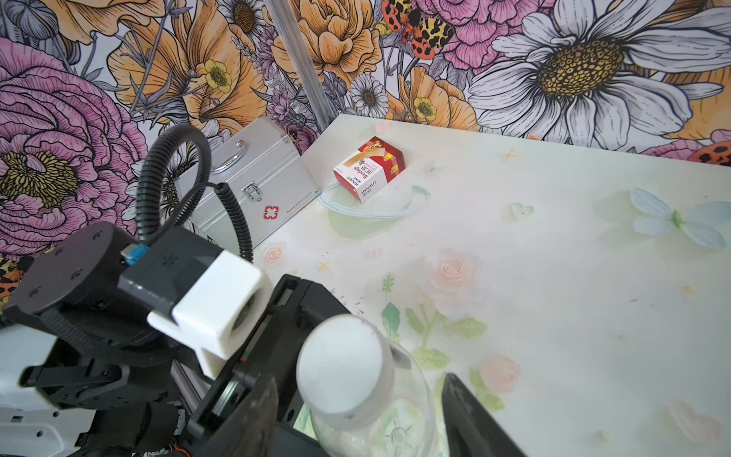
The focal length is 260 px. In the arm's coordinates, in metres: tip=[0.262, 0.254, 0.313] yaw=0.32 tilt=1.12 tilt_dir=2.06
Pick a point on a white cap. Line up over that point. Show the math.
White cap: pixel (342, 363)
Going straight down, the gripper lands at: (360, 384)
Offset right in the image ≈ -0.008 m
Offset up in the image ≈ 0.008 m
Image right, in the arm's axes = (cos(yaw), sin(yaw)) = (cos(0.32), sin(0.32)) = (0.949, 0.315)
Image up, in the arm's axes = (-sin(yaw), cos(yaw)) = (-0.315, 0.949)
Move = offset right · image right + offset up · image up = -0.008 · (0.949, 0.315) + 0.008 · (-0.315, 0.949) = (-0.010, 0.005) m
Target = tip + move = (0.262, 0.254) + (-0.010, 0.005) = (0.252, 0.259) m
Length of the move = √((-0.010)² + 0.005²) = 0.011 m
Lined up before the move (within 0.02 m)? 0.011 < 0.02, so yes
